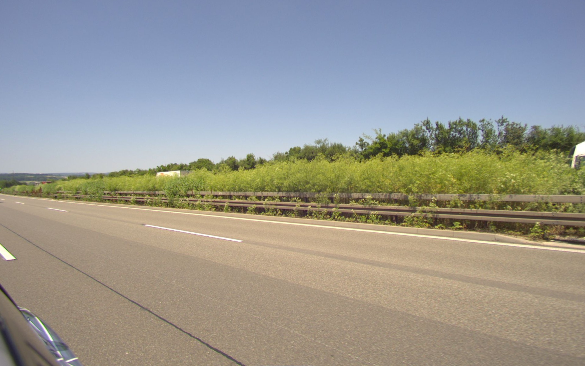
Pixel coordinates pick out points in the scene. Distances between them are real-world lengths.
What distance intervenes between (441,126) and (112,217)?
32.1m

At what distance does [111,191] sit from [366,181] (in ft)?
82.4

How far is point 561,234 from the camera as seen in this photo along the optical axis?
847 cm

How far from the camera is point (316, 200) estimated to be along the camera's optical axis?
47.7 ft

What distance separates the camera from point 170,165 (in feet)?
247

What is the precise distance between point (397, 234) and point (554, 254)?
366 cm

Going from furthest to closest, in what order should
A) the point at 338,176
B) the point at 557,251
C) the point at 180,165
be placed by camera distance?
the point at 180,165 > the point at 338,176 > the point at 557,251

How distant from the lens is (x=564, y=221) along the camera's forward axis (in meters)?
7.46

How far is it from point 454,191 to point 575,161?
10.3ft

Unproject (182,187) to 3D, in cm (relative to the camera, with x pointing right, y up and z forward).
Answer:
(-667, -31, 1922)

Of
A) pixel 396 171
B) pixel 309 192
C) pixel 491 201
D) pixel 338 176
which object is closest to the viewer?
pixel 491 201

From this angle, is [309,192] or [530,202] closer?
[530,202]

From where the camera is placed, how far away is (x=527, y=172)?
8.08 meters

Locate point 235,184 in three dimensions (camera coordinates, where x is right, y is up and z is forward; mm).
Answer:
(-2817, -109, 16217)

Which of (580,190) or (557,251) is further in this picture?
(580,190)

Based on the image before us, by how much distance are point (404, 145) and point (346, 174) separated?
27385 millimetres

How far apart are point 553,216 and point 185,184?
1787 cm

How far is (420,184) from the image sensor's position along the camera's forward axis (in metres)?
10.5

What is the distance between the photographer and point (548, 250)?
21.9 feet

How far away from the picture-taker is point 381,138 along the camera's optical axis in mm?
37280

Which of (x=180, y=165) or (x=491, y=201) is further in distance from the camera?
(x=180, y=165)

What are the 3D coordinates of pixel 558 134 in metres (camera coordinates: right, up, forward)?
(24.54, 4.14, 27.55)

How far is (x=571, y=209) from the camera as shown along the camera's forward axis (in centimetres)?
873
